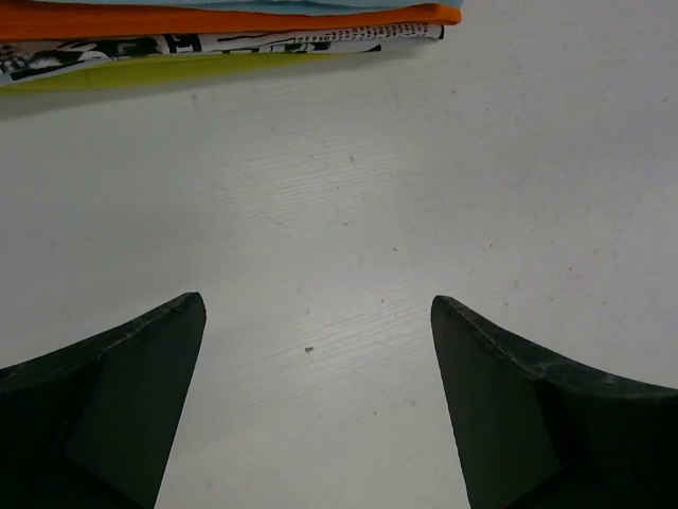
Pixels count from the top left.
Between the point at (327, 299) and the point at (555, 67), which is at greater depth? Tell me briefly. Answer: The point at (555, 67).
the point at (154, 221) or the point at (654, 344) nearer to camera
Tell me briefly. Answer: That would be the point at (154, 221).
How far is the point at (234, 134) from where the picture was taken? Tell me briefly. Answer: The camera is 30.3 cm from the point at (234, 134).
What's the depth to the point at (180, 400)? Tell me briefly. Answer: I'd say 13.1 cm.
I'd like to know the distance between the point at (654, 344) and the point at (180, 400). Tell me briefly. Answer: Roughly 49.7 cm.
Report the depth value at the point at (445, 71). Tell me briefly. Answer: Close to 35.4 cm.
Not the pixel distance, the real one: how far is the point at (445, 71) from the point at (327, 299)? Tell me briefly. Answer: About 21.8 cm apart.
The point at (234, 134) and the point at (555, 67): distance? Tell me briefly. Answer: It's about 30.8 cm.
